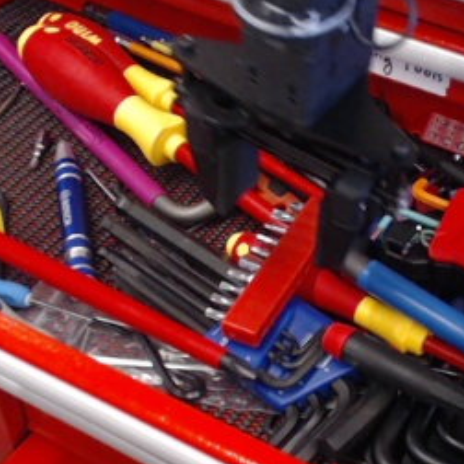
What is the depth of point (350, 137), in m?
0.381
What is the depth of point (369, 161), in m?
0.389
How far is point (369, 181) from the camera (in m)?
0.388
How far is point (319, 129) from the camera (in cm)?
38.2
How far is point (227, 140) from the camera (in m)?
0.430
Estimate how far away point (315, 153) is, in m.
0.400
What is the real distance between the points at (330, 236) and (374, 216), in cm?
2.5
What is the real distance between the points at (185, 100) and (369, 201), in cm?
7.7
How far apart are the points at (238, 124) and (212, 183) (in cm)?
3.2
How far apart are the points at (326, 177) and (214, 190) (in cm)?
5.6
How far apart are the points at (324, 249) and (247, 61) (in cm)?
8.0
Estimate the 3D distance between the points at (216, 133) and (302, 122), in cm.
4.8
